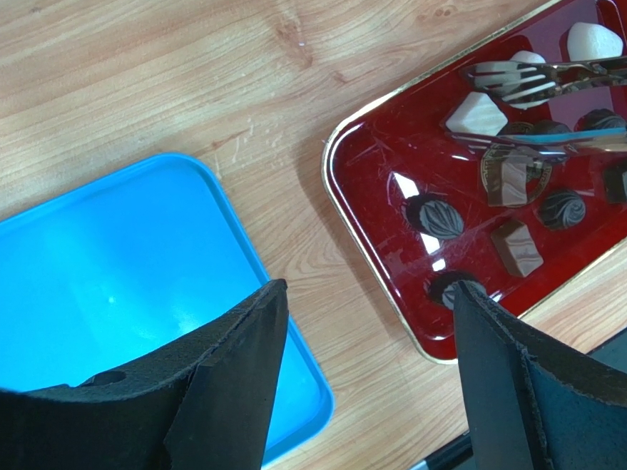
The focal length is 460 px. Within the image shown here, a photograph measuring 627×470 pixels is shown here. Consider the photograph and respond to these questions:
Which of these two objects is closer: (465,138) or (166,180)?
(166,180)

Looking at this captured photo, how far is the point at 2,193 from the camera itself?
23.5cm

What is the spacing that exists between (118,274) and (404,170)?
0.166 metres

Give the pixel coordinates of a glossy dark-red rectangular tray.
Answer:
[381, 158]

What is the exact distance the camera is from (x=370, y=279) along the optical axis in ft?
0.931

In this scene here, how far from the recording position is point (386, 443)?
0.310 m

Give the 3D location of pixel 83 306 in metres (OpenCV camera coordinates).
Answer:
(-0.115, 0.036, 0.250)

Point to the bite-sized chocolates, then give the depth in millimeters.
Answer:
(441,218), 267 millimeters

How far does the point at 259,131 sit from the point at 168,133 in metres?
0.045

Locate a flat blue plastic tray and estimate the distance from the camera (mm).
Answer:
[91, 286], 249 mm

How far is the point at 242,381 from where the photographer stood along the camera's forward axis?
9.8cm

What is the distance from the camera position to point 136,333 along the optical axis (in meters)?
0.257

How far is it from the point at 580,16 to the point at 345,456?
0.324 metres

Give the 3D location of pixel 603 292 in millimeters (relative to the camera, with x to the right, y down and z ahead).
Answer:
(221, 44, 327)

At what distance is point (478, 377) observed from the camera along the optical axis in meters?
0.109

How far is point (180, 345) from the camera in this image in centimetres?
9.5

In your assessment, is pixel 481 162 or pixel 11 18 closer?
pixel 11 18

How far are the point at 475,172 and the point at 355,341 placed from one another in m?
0.130

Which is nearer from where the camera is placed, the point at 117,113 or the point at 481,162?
the point at 117,113

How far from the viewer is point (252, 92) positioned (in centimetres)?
24.9
